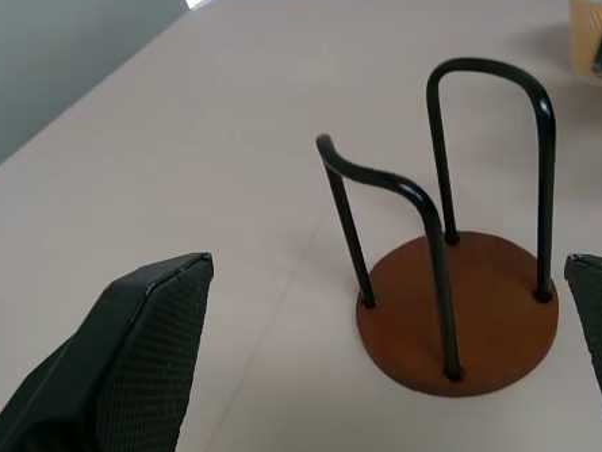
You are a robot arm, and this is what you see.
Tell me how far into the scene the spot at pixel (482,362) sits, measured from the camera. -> about 9.6 inches
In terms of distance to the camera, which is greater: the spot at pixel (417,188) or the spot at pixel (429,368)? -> the spot at pixel (429,368)
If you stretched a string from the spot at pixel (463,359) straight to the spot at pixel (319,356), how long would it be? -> about 2.9 inches
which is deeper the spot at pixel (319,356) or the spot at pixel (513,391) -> the spot at pixel (319,356)
